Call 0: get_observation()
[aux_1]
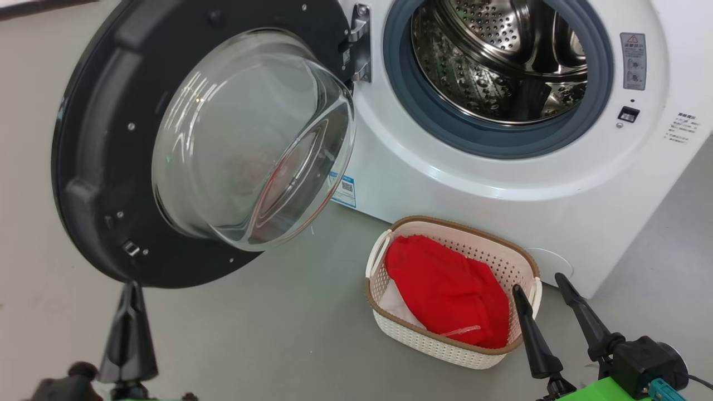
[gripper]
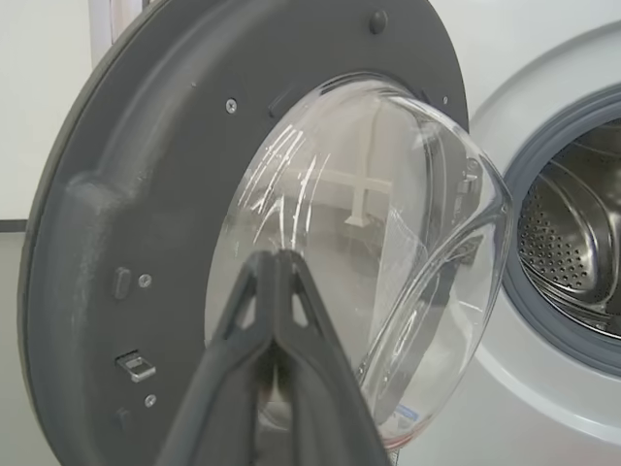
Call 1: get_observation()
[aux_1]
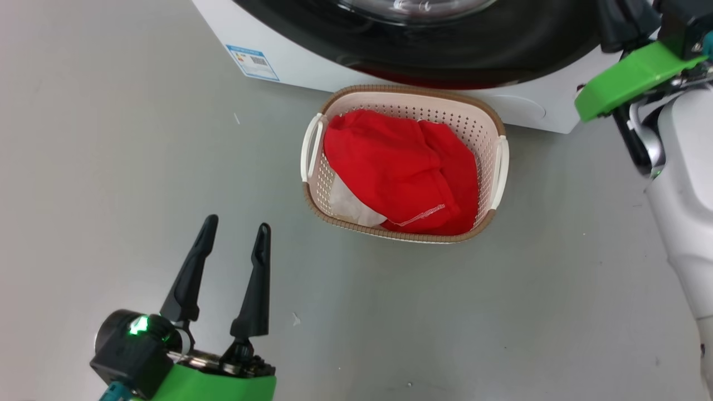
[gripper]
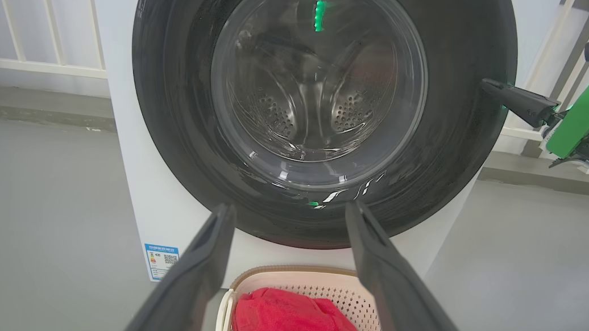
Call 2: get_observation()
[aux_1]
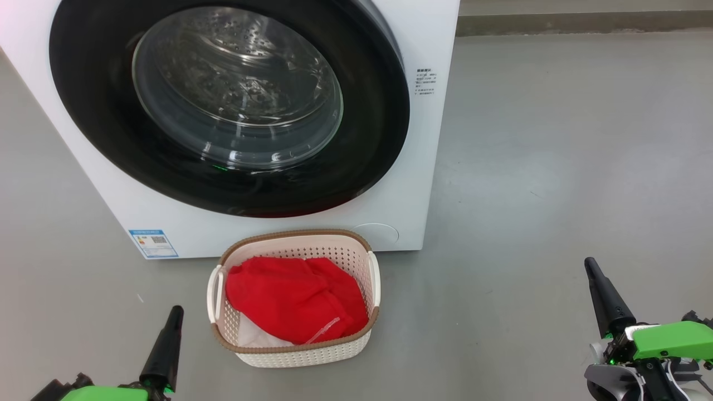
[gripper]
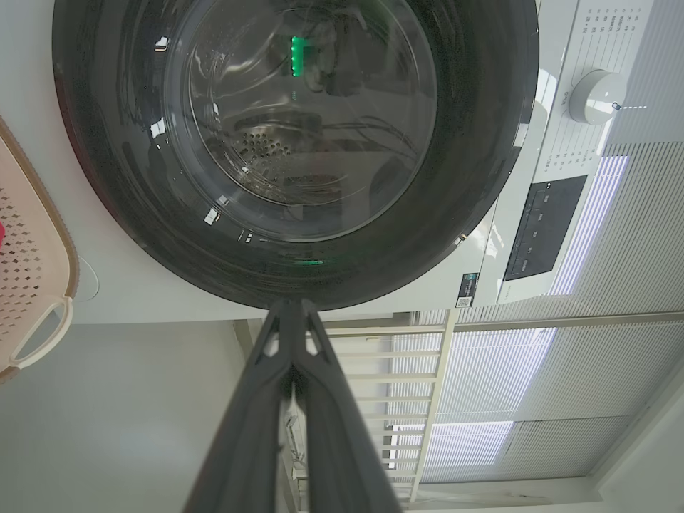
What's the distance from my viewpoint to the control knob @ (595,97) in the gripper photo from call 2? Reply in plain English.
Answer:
Maybe 39.0 cm.
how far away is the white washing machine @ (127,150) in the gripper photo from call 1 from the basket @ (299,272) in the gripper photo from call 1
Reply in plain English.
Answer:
Roughly 38.0 cm in a straight line.
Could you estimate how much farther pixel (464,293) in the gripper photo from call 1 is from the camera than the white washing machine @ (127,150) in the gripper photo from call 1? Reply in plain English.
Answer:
24.6 cm behind.
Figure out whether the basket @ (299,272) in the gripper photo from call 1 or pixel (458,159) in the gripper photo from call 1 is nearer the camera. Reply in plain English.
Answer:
It looks like pixel (458,159) in the gripper photo from call 1 is nearer.
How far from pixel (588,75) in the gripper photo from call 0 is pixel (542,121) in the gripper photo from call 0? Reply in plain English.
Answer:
6.4 cm
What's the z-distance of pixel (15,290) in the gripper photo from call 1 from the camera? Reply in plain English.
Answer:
Around 51.1 cm.
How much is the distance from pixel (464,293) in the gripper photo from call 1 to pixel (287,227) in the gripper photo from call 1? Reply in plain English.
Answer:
Roughly 57.0 cm in a straight line.
